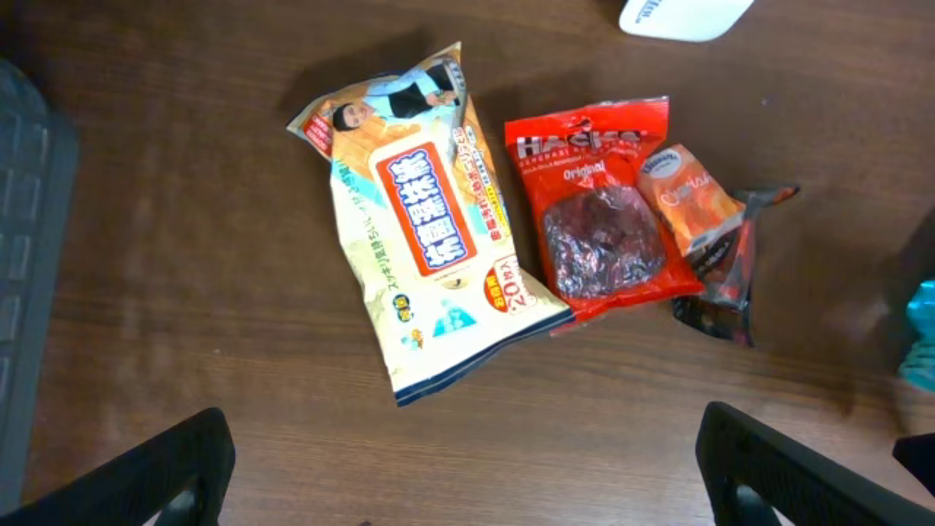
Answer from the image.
How much further along its pointing direction must the tool tip go to reach the level of the red candy bag at pixel (615, 263)? Still 8.8 inches.
State the distance between the gripper fingertips and the yellow wet-wipe pack at pixel (456, 301). I estimate 9.2 inches.
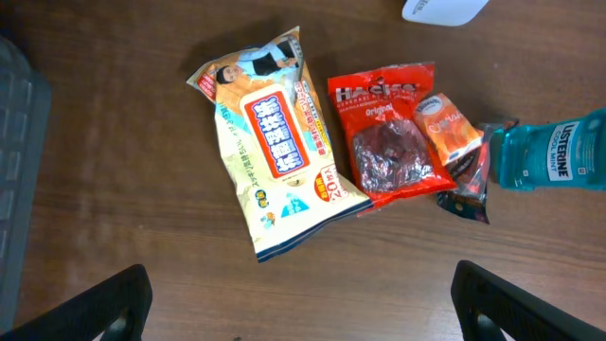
How much further along its pointing direction must the tool tip go to reach the level of the red candy bag at pixel (377, 95)? Still 10.5 inches.
State the distance between the gripper fingertips and the yellow wet-wipe pack at pixel (295, 194). I estimate 9.2 inches.
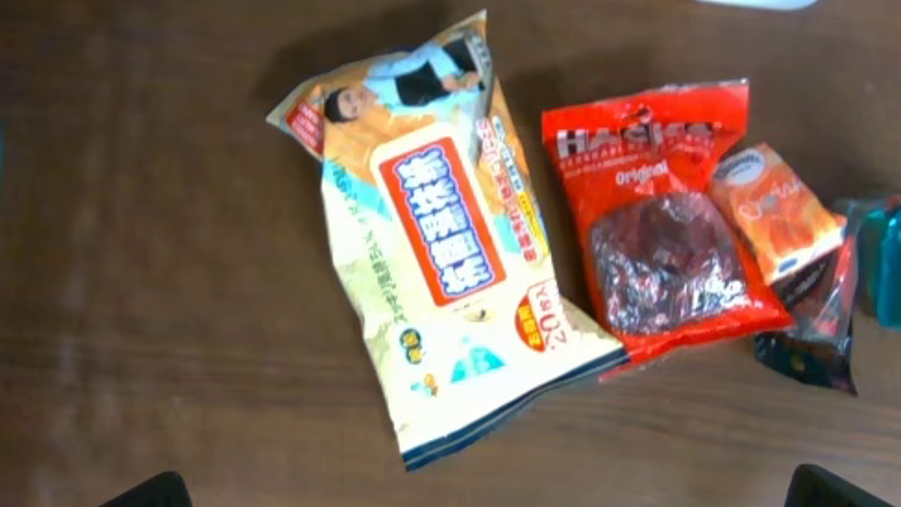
How much further along its pointing direction must the tool tip go to reach the level of the yellow wet-wipe pack at pixel (478, 337)? Still 8.4 inches.
State the distance between the gripper fingertips and the red candy bag at pixel (637, 147). I estimate 10.9 inches.
